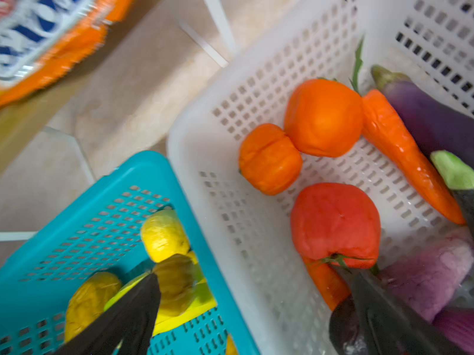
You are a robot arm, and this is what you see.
Which direction, left or right in the image, do you nudge the carrot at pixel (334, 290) to move it nearer the purple eggplant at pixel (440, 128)?
a. right b. left

a.

If this photo were flipped vertically, which side would the purple eggplant be on, left or right?
a. right b. left

a.

If y grows downward from the top of the photo, does the carrot have a bigger y than the purple eggplant?
a. yes b. no

a.

